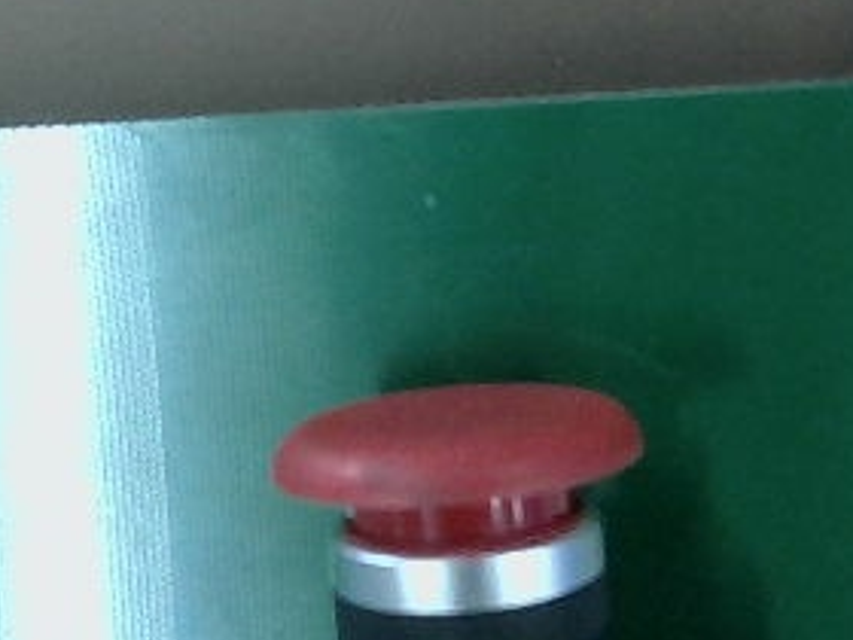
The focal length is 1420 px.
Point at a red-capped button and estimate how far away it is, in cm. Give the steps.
Location: (470, 467)
Opposite edges: (275, 478), (634, 459)
Span in the image = √((634 − 275)² + (478 − 459)²) = 360 px
Actual span ≈ 4.0 cm
Depth = focal length × actual span ÷ span in the image = 1420 × 4.0 ÷ 360 = 15.8 cm
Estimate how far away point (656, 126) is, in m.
0.165
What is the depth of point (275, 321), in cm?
17.5
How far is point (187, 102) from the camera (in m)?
0.246
